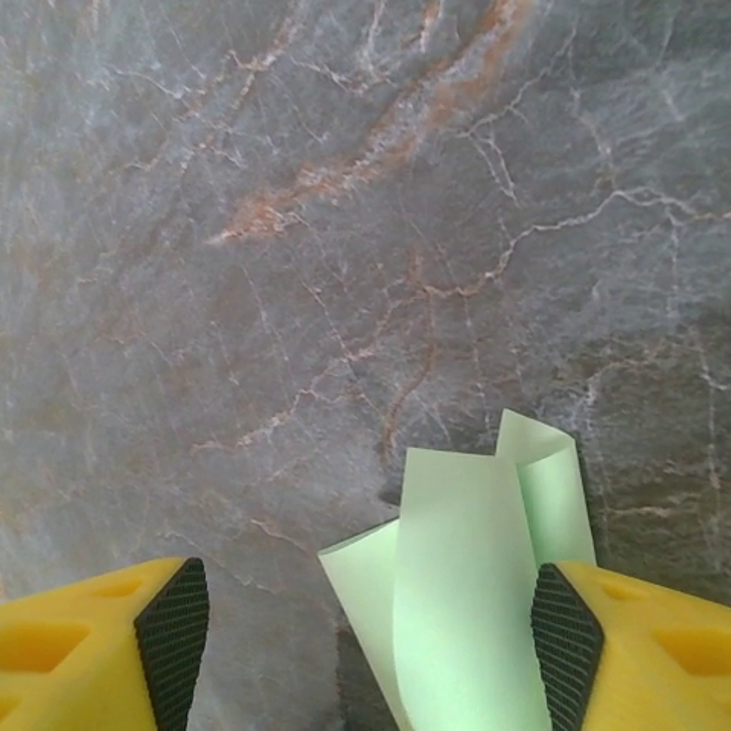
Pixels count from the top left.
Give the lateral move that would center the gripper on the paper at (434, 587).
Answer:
Roughly 1.1 centimetres to the right for the paper at (434, 587).
